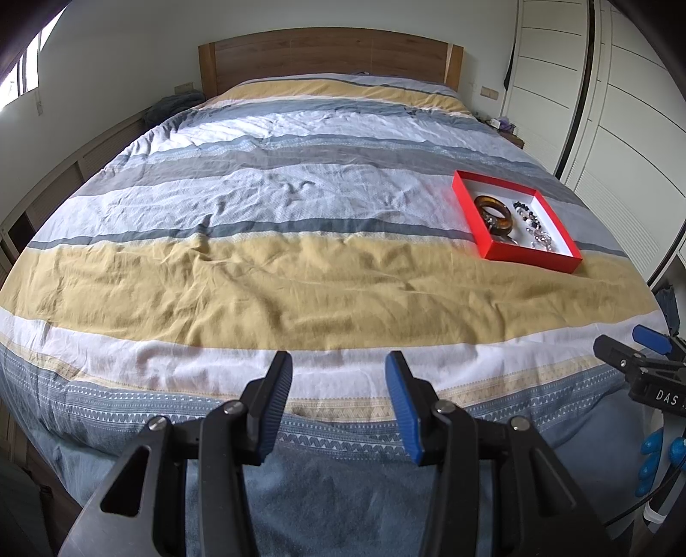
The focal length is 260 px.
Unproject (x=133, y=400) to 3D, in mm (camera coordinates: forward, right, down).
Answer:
(159, -177, 96)

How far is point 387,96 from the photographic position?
114.1 cm

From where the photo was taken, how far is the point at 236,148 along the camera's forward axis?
0.560 metres

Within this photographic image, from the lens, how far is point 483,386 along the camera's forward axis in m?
0.197

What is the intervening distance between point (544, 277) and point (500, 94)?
2.167 metres

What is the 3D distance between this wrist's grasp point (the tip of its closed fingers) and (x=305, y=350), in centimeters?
10.2

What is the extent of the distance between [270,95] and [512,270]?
141.1cm

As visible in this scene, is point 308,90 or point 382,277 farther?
point 308,90

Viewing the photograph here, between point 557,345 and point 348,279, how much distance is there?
266 mm

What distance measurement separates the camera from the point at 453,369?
22.3 cm

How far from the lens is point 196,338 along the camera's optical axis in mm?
229

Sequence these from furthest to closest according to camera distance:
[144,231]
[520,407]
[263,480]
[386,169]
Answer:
1. [386,169]
2. [144,231]
3. [520,407]
4. [263,480]

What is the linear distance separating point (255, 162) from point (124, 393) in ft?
1.600

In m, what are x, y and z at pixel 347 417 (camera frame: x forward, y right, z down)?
(0.185, 0.006, 0.099)

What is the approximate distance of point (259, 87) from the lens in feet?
3.640

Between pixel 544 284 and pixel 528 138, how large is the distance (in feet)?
6.080

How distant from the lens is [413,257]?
314 mm

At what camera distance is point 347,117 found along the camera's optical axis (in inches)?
31.27

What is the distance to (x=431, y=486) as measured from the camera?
148 millimetres

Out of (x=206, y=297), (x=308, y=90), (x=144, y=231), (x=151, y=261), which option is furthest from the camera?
(x=308, y=90)

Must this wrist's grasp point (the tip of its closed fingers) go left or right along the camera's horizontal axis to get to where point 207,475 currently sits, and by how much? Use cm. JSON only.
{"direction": "left", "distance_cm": 3.2}

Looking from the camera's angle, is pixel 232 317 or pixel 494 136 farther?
pixel 494 136

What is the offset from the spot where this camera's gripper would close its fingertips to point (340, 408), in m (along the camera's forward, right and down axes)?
(0.058, 0.001, 0.058)

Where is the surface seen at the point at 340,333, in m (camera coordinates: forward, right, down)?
(0.238, 0.000, 0.042)

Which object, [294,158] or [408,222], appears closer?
[408,222]

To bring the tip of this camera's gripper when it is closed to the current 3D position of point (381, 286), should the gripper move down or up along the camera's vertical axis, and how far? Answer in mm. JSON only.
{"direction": "up", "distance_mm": 37}

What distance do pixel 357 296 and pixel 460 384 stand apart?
13.2 centimetres
